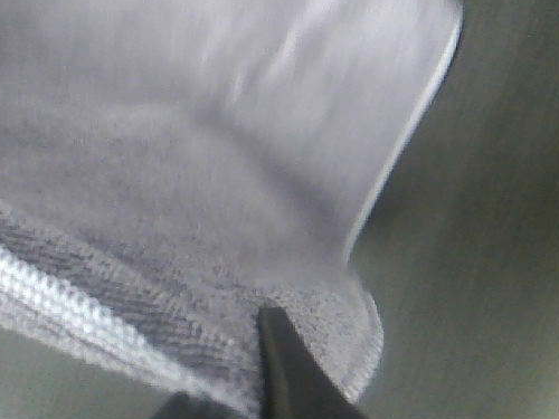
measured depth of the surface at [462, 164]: 27.3 cm.
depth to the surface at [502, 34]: 26.8 cm.
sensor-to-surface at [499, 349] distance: 27.3 cm.
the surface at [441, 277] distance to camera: 27.6 cm.
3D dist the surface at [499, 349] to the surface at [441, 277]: 4.2 cm.
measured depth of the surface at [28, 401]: 30.1 cm.
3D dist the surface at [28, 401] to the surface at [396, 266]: 21.0 cm.
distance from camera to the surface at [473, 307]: 27.4 cm.
